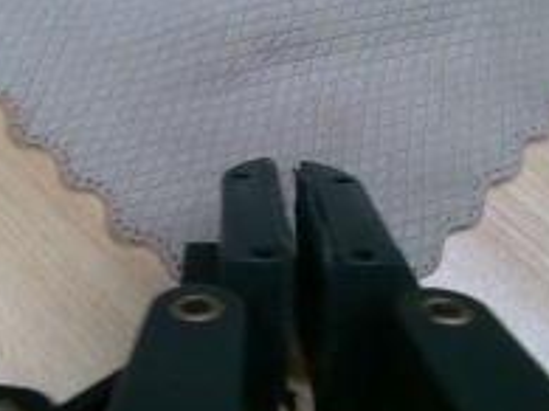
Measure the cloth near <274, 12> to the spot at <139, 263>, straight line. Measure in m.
~0.065 m
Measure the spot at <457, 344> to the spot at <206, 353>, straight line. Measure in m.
~0.027 m
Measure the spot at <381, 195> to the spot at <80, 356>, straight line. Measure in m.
~0.065 m
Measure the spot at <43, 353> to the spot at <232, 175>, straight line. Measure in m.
~0.046 m
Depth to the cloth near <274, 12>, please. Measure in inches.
~5.4 in
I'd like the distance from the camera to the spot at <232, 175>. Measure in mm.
~99 mm
